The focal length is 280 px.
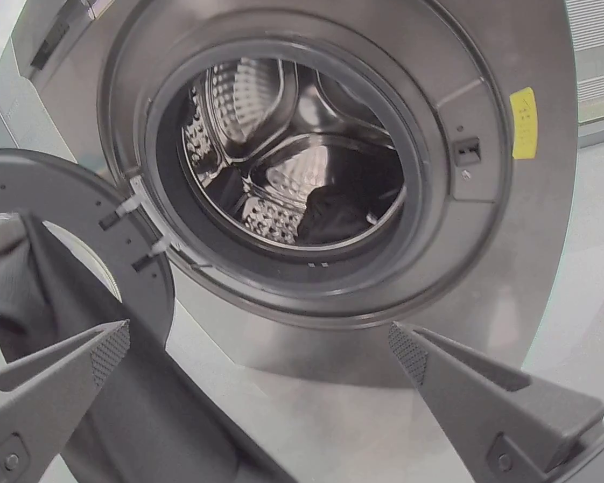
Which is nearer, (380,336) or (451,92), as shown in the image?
(451,92)

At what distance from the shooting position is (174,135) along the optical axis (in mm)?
312

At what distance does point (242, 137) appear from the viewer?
574mm

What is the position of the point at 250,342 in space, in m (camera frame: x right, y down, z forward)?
(-0.095, 0.201, 0.542)

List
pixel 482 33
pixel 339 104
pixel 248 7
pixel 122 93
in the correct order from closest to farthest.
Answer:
pixel 482 33 → pixel 248 7 → pixel 122 93 → pixel 339 104

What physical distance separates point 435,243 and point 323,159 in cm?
34.0

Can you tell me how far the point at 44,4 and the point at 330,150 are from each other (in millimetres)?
524

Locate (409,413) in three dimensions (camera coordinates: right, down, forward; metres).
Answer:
(0.201, 0.318, 0.479)

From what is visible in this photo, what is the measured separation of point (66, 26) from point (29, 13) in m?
0.095

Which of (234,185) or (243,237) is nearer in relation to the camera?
(243,237)

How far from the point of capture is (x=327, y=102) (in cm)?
46.3

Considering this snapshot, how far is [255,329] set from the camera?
0.492 meters

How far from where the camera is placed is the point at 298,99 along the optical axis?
47.0cm

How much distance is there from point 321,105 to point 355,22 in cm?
32.2

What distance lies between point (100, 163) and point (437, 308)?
0.484 meters

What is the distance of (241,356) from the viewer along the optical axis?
0.614 metres

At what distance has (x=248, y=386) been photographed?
2.068 feet

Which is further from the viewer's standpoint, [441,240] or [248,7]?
[441,240]

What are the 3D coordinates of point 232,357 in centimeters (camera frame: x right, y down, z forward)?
(-15.5, 28.1, 64.2)

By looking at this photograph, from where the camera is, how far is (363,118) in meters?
0.475

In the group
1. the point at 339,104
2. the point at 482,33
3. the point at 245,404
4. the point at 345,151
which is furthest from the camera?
the point at 245,404

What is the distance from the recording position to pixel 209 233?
394mm

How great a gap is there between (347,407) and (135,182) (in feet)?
1.812
